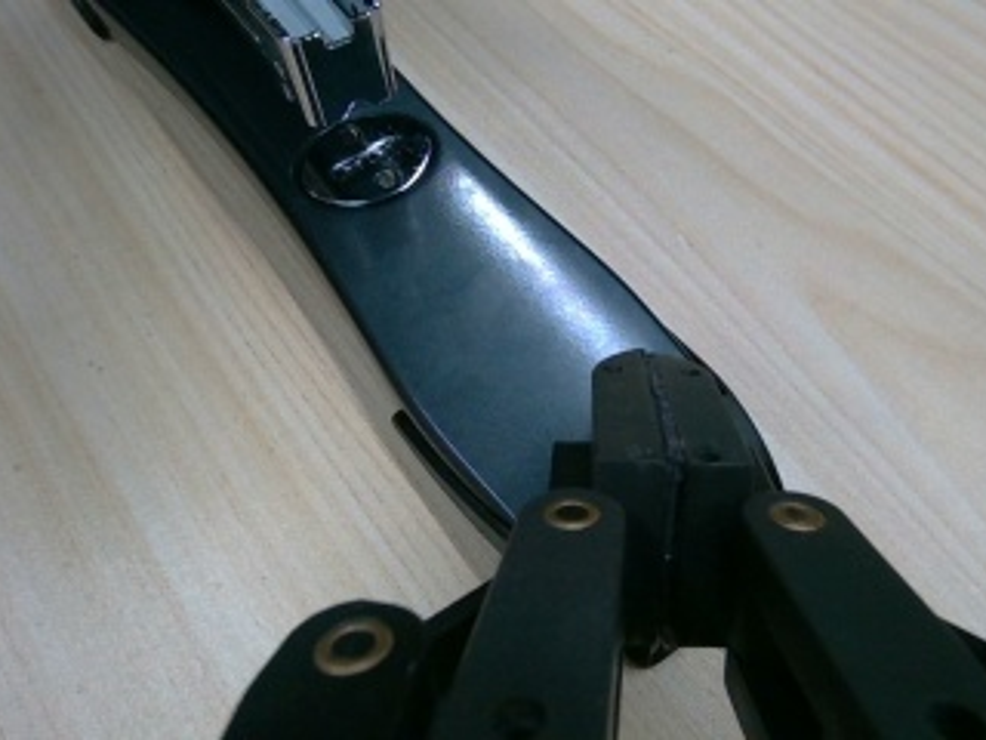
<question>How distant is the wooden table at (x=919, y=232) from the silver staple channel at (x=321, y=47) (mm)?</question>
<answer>135</answer>
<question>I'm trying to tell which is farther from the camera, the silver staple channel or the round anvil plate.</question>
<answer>round anvil plate</answer>
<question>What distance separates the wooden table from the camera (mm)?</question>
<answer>160</answer>
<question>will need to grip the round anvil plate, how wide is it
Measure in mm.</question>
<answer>26</answer>
